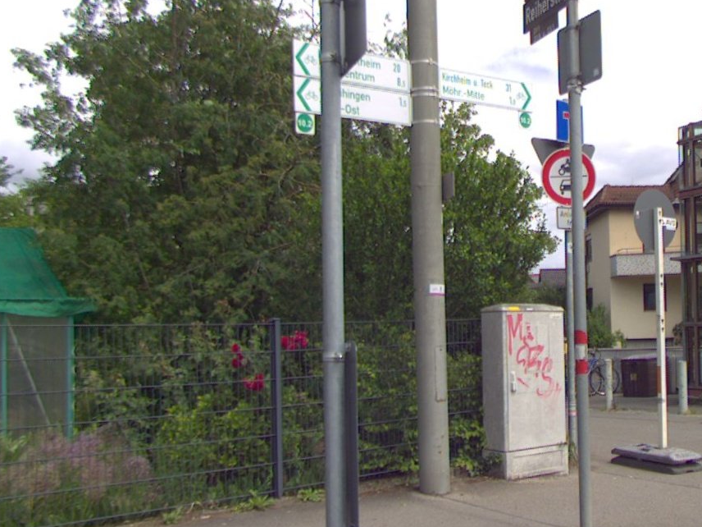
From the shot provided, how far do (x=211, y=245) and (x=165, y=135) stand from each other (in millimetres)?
1680

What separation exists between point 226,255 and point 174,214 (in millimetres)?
703

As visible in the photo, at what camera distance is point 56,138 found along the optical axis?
869 cm

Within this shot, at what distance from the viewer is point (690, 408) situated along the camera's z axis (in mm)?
12816

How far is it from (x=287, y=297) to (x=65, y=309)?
2.27m

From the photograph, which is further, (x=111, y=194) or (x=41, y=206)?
(x=41, y=206)

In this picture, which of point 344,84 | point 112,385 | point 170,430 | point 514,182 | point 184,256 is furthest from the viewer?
point 184,256

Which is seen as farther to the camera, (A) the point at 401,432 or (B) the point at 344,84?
(A) the point at 401,432

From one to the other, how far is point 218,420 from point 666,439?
5.65m

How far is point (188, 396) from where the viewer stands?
714 cm

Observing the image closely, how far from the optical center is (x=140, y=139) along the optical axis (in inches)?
460

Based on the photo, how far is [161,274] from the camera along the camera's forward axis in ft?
31.2

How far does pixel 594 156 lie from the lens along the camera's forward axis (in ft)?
27.3

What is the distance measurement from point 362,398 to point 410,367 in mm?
505

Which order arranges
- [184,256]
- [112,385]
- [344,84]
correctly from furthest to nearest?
[184,256] → [112,385] → [344,84]

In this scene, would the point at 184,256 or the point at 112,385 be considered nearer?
the point at 112,385

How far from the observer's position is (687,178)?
48.5ft

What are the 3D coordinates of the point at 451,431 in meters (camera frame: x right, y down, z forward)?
(0.91, 1.45, 7.16)

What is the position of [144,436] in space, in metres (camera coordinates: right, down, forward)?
(-1.64, 1.34, 6.72)

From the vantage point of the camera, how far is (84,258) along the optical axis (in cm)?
871

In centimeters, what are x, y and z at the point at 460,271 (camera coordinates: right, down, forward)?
(112, 8, 817)

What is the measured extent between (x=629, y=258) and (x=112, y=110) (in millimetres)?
29130

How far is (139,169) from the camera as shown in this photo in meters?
11.6
